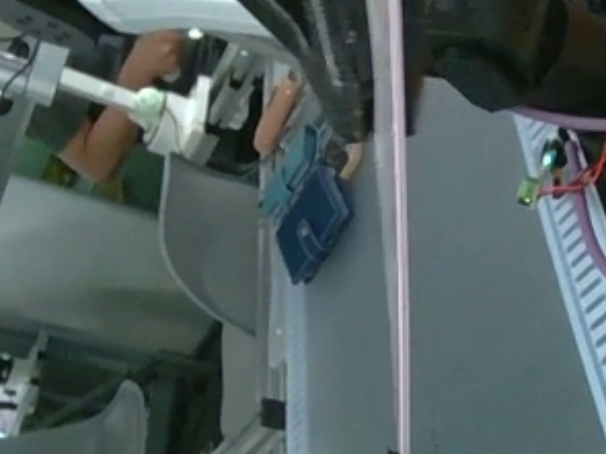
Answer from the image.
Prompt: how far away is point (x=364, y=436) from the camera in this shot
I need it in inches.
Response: 25.1

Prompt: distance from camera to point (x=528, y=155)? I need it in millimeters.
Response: 532

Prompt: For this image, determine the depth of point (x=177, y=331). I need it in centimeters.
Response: 368.9

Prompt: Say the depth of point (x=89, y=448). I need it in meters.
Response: 1.793

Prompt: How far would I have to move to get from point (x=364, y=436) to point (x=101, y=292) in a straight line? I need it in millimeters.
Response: 3042

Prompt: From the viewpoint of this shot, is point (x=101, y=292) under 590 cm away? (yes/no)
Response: yes

